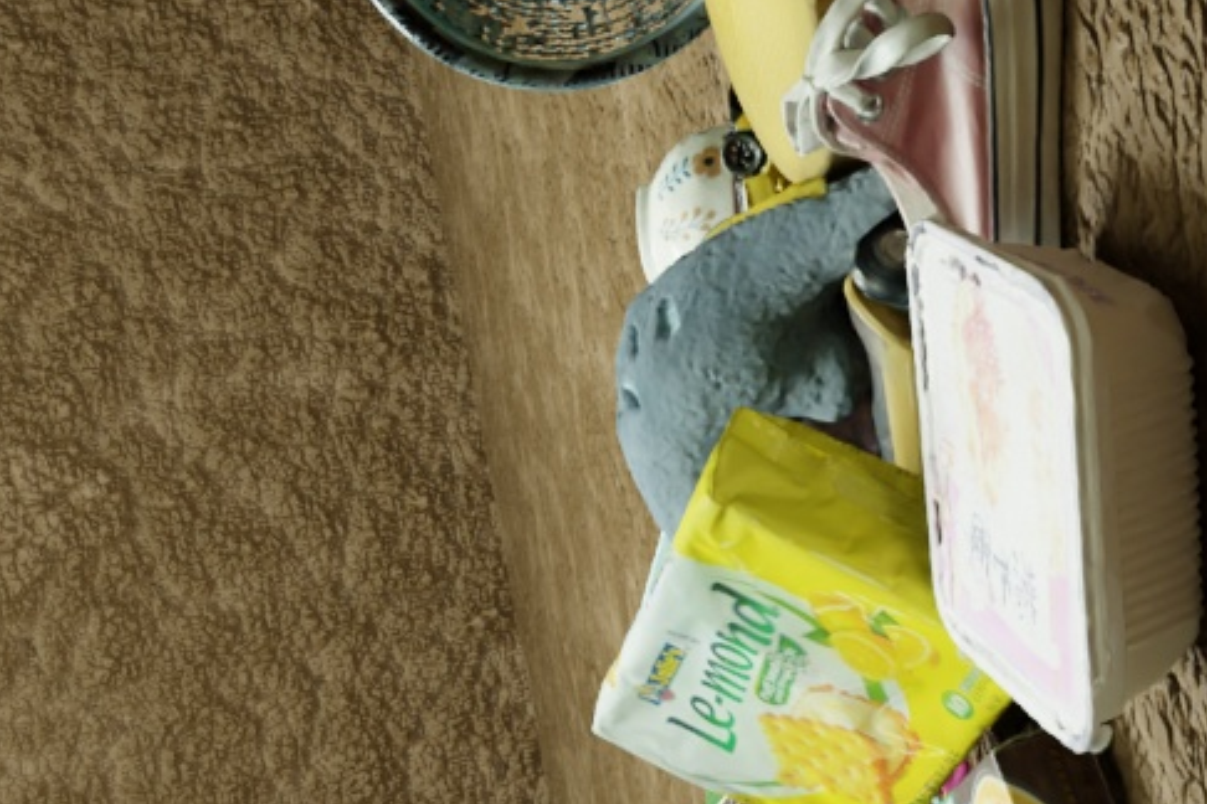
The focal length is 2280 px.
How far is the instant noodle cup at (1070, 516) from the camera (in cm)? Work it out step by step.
Edges: (1043, 247), (1084, 751)
Real size ≈ 18.1 cm
Apparent size = √((1084 - 1043)² + (751 - 247)²) = 506 px
Depth = focal length · real size / apparent size = 2280 · 18.1 / 506 = 81.6 cm
